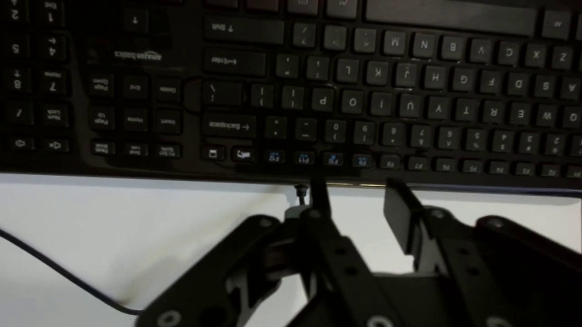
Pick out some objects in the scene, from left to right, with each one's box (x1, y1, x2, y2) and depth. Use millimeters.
1. black computer keyboard: [0, 0, 582, 194]; 218 mm
2. black cable: [0, 229, 142, 316]; 229 mm
3. black cable: [295, 184, 309, 205]; 228 mm

